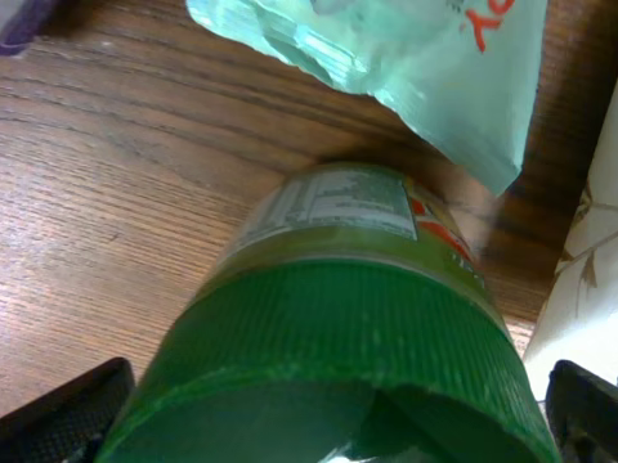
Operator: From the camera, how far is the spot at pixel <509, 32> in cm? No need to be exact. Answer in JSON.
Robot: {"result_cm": 6}
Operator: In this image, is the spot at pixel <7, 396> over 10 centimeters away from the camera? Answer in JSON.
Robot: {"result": true}
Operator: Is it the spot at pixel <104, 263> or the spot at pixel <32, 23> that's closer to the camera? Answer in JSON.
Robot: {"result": "spot at pixel <32, 23>"}
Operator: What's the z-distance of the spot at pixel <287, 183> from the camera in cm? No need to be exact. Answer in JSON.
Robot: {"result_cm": 12}
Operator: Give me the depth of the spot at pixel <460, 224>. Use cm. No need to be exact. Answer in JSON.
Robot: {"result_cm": 12}
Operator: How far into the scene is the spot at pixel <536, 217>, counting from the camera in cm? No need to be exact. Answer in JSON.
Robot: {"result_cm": 12}
